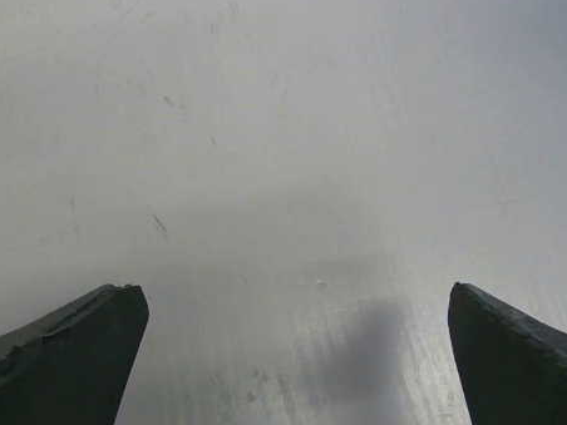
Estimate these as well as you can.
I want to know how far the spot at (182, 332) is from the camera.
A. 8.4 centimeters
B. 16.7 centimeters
B.
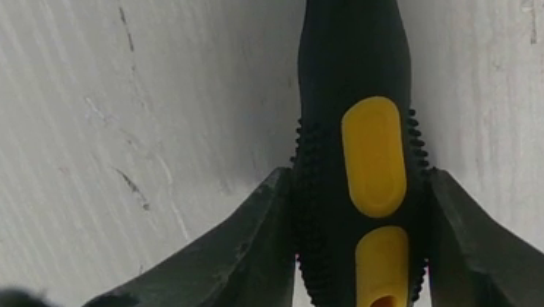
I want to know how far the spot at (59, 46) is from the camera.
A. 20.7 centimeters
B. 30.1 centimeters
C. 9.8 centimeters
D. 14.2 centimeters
D.
